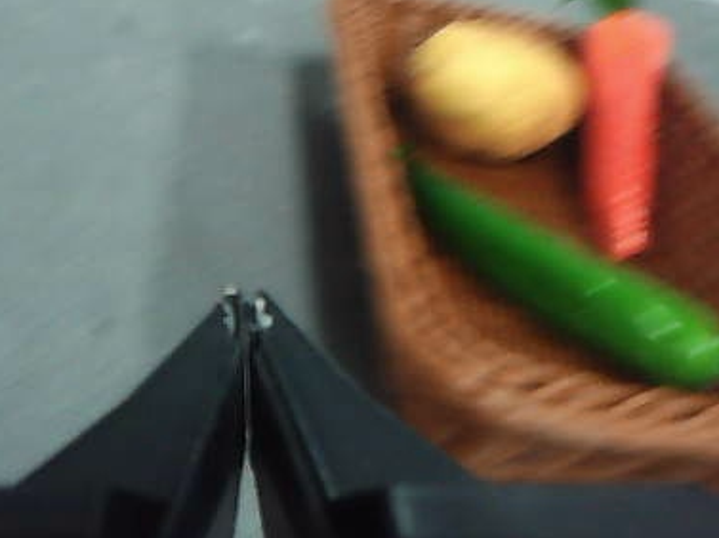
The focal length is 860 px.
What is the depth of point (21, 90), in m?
0.412
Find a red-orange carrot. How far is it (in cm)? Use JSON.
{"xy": [624, 126], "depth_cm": 41.2}
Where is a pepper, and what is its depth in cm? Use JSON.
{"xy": [571, 281], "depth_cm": 31.7}
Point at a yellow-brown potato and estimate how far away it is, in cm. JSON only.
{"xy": [498, 88], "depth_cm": 39.6}
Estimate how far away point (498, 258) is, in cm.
33.4
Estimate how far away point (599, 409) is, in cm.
22.9
